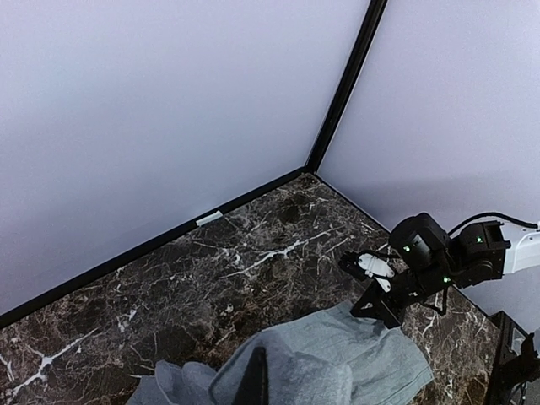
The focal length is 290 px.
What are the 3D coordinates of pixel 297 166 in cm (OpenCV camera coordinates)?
(10.1, -10.7, 83.1)

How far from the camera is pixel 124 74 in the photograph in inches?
11.83

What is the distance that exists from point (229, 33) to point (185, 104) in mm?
125

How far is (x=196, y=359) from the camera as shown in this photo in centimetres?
37.6

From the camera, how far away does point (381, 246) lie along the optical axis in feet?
2.149

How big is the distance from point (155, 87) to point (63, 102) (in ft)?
0.414

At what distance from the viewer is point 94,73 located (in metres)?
0.270

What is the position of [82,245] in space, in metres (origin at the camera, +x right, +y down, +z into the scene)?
(-0.290, 0.067, 0.401)

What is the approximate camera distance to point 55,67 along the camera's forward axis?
22.9 centimetres

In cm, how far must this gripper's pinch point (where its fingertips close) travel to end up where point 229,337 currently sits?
36.3

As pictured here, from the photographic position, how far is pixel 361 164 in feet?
2.530

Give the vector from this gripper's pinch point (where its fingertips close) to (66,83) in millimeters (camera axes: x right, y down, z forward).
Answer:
(-220, -187, 158)

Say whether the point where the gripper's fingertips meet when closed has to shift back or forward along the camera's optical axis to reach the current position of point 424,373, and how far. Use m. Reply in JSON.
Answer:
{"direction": "back", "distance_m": 0.030}

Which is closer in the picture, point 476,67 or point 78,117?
point 78,117

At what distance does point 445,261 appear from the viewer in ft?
1.116

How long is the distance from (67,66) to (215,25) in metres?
0.205

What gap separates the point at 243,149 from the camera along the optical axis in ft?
1.913

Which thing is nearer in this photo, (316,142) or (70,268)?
(70,268)

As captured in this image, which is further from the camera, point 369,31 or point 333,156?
point 333,156

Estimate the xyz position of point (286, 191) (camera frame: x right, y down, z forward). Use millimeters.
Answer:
(59, -29, 718)

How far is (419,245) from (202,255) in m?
0.367

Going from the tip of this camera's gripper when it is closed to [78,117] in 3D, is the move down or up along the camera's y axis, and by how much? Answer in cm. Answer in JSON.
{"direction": "up", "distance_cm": 15.7}

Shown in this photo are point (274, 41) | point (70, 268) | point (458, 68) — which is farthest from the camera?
point (458, 68)

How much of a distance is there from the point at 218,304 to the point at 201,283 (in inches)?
1.85

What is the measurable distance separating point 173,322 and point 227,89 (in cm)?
38.2

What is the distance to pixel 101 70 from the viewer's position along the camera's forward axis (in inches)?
10.81

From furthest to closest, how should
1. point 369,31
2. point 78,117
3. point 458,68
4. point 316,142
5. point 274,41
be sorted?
1. point 316,142
2. point 369,31
3. point 458,68
4. point 274,41
5. point 78,117
